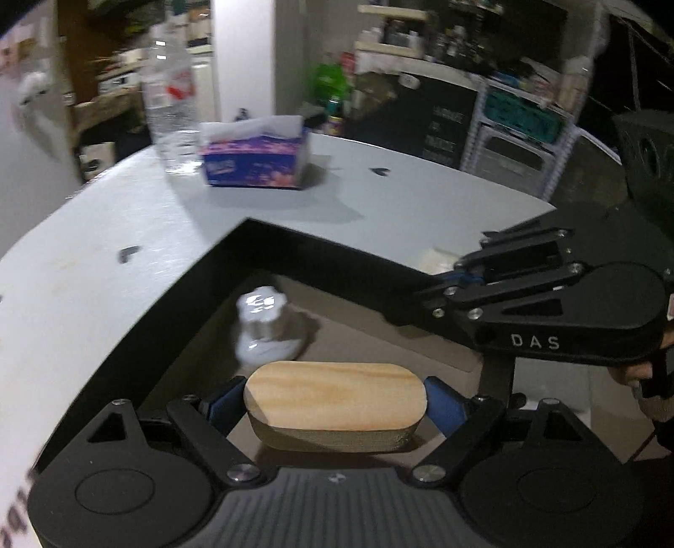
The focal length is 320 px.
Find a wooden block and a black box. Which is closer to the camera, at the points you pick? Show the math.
Wooden block: at (336, 394), depth: about 12.7 cm
Black box: at (324, 253), depth: about 18.0 cm
Comparison: 12.7 < 18.0
Closer to the camera: wooden block
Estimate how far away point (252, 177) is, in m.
0.330
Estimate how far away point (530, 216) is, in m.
0.358
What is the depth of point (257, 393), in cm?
12.7
